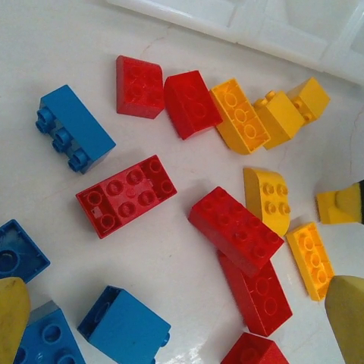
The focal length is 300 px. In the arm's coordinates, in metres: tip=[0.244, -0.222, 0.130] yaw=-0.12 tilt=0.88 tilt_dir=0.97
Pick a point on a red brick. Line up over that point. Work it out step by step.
Red brick: at (255, 351)
Spot straight below the gripper: (90, 283)
Gap right in the image ~ 0.113 m
Gap up in the image ~ -0.048 m
Image right, in the arm's axes = (cos(yaw), sin(yaw)) = (cos(-0.12), sin(-0.12)) = (0.993, -0.120)
Image up, in the arm's axes = (-sin(yaw), cos(yaw)) = (0.120, 0.993)
Move = gap right * image right + gap up * image up = 0.113 * (0.993, -0.120) + (-0.048) * (0.120, 0.993) = (0.106, -0.061) m
Target = tip + move = (0.244, -0.222) + (0.106, -0.061) = (0.350, -0.283) m
Distance to move = sqrt(0.106**2 + (-0.061)**2) = 0.122 m
Lined up to begin with (within 0.02 m)? 0.122 >= 0.02, so no
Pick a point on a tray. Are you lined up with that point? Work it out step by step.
Tray: at (293, 31)
Spot straight below the gripper: (90, 283)
Gap right in the image ~ 0.162 m
Gap up in the image ~ 0.223 m
Image right, in the arm's axes = (cos(yaw), sin(yaw)) = (cos(-0.12), sin(-0.12)) = (0.993, -0.120)
Image up, in the arm's axes = (-sin(yaw), cos(yaw)) = (0.120, 0.993)
Move = gap right * image right + gap up * image up = 0.162 * (0.993, -0.120) + 0.223 * (0.120, 0.993) = (0.188, 0.202) m
Target = tip + move = (0.244, -0.222) + (0.188, 0.202) = (0.432, -0.020) m
Distance to move = sqrt(0.188**2 + 0.202**2) = 0.276 m
Lined up (within 0.02 m)? 0.276 >= 0.02, so no
